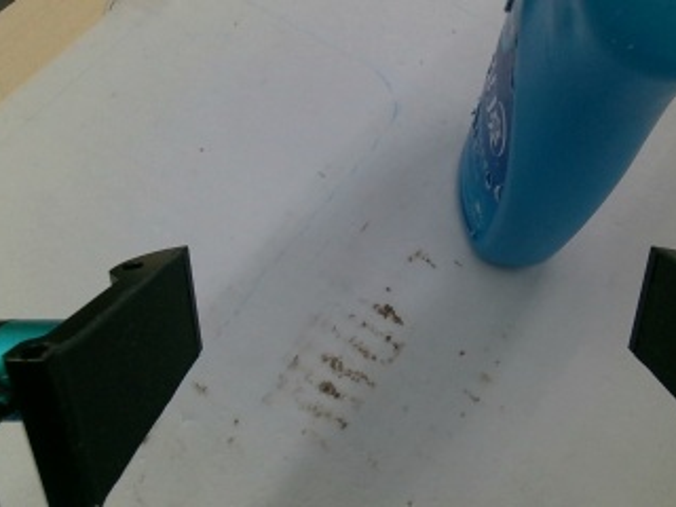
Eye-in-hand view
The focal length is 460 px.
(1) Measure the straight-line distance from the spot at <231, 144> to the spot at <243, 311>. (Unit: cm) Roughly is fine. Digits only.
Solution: 10
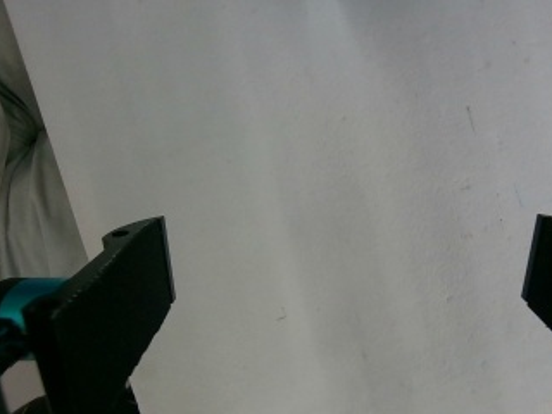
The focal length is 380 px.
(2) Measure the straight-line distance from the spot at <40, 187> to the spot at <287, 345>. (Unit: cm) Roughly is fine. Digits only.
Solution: 27
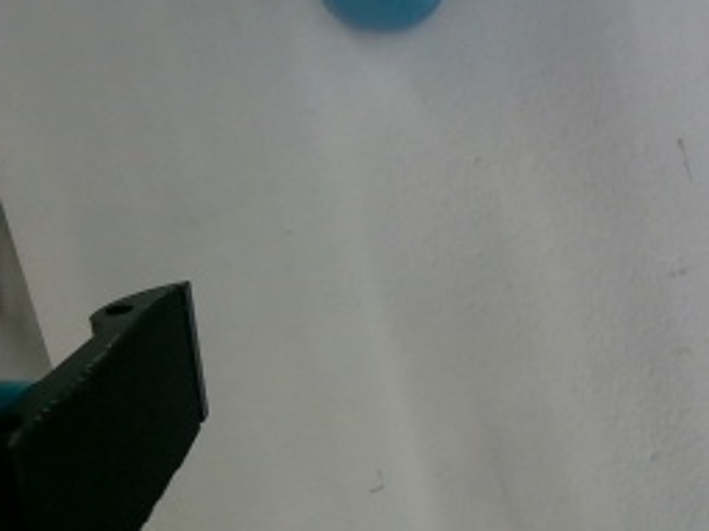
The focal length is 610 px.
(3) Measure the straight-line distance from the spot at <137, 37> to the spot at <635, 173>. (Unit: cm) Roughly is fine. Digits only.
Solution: 18
